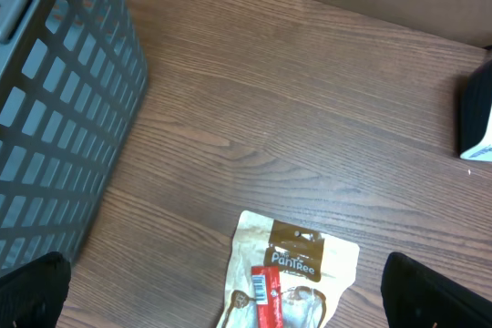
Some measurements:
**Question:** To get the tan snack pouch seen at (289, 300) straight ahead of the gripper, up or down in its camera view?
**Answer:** Down

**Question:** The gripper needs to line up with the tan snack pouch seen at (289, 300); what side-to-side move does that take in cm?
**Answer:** 8.1 cm right

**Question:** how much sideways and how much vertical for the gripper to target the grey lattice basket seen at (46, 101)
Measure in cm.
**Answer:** 12.9 cm left, 1.8 cm up

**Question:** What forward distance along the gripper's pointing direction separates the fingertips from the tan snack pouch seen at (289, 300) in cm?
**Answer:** 17.2 cm

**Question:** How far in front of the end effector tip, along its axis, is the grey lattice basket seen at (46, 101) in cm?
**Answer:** 14.5 cm

